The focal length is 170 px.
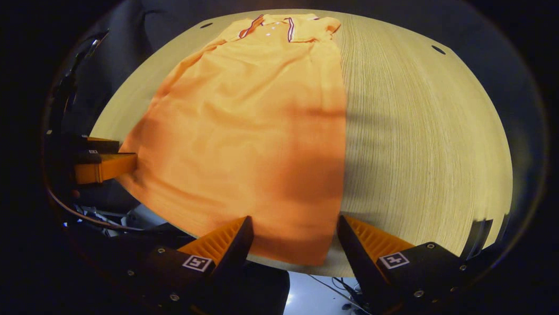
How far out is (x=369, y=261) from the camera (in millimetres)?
71

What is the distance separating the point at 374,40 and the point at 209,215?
1.551ft

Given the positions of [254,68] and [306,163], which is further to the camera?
[254,68]

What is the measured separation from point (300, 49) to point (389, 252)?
0.320 m

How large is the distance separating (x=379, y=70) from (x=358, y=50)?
78 millimetres

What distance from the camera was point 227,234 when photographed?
0.381ft

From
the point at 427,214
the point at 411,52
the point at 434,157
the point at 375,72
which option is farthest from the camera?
the point at 411,52

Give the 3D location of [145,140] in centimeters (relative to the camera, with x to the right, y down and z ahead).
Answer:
(-19.0, -2.5, 18.5)

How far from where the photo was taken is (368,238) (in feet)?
0.316

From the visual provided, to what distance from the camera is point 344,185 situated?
0.143 meters

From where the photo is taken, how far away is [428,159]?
0.447ft

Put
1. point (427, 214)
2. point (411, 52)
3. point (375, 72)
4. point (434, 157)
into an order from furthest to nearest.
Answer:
point (411, 52), point (375, 72), point (434, 157), point (427, 214)

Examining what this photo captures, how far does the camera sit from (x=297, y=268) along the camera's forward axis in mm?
126

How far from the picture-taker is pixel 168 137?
0.607 feet

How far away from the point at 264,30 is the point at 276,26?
3.7 cm

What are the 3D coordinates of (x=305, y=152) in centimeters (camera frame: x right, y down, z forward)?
(2.4, -0.5, 15.9)

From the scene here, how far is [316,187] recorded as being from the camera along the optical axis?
14.7 cm

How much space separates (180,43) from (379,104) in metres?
0.600

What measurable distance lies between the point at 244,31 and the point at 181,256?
1.412ft

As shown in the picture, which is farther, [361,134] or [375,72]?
[375,72]

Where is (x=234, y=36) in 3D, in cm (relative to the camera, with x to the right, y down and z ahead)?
(-10.6, -29.6, 27.5)

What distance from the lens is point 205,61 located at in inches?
9.49
